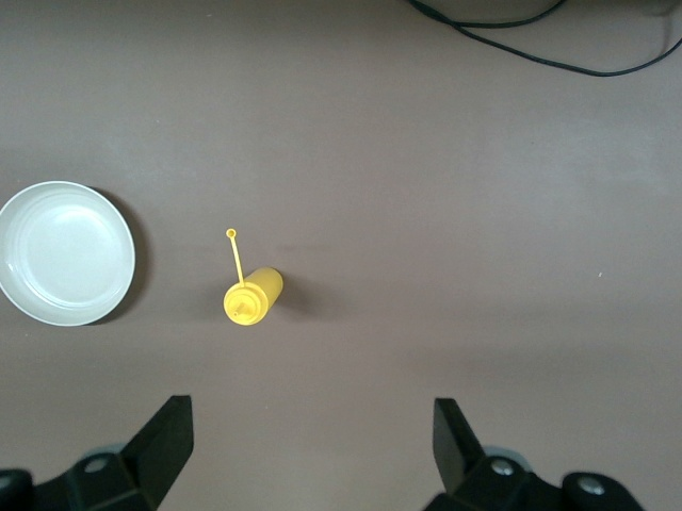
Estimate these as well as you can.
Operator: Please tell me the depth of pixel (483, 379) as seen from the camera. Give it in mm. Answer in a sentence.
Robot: Pixel (483, 379) sits 589 mm from the camera.
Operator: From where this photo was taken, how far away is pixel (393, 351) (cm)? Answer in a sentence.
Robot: From the lens, pixel (393, 351) is about 58.8 cm away.
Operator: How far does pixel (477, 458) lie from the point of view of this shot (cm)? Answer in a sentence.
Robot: From the lens, pixel (477, 458) is about 11.2 cm away.
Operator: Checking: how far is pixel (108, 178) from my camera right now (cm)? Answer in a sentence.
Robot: The estimated depth of pixel (108, 178) from the camera is 56.9 cm.
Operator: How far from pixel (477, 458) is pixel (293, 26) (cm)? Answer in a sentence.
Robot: The Euclidean distance from pixel (293, 26) to pixel (477, 458) measures 57.5 cm.
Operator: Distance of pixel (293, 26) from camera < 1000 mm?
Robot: yes
